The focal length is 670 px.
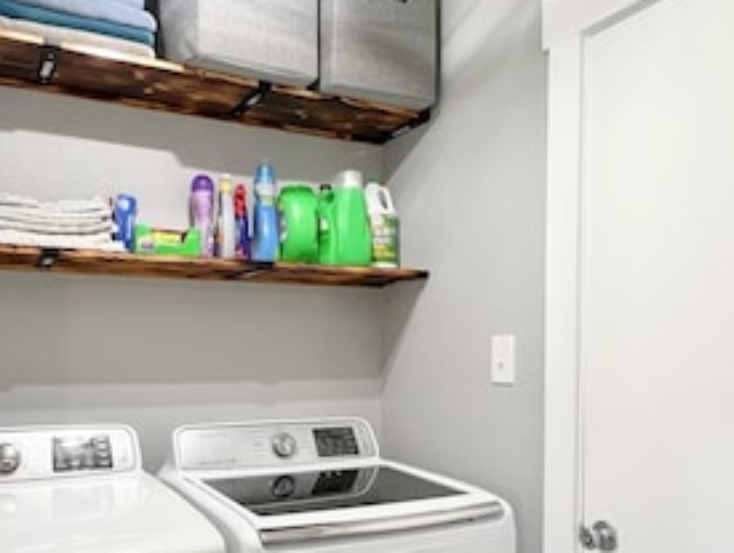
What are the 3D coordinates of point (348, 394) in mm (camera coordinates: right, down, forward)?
(-75, 425, 2284)

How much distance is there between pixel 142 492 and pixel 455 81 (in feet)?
4.73

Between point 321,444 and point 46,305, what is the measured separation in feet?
3.00

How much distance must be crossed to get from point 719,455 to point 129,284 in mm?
1583

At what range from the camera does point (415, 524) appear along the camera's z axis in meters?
1.38

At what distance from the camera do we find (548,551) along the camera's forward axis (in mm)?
1581

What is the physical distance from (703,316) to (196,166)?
4.83ft

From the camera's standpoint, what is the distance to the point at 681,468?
1.35 metres

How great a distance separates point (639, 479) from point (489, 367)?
522 mm

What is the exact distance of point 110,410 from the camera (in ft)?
6.23

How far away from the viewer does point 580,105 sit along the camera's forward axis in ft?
5.40

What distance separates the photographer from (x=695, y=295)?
1363 mm

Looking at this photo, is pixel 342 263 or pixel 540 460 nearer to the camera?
pixel 540 460

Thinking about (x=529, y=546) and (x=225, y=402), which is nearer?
(x=529, y=546)

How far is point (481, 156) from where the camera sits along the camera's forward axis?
195 centimetres

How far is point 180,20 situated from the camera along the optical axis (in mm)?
1757

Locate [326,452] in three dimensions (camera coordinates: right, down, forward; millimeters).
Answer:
(-133, 565, 2026)

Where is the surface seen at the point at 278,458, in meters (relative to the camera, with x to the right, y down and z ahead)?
(-0.27, 0.56, 1.93)

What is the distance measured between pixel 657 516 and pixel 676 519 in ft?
0.14

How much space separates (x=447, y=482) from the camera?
1705mm
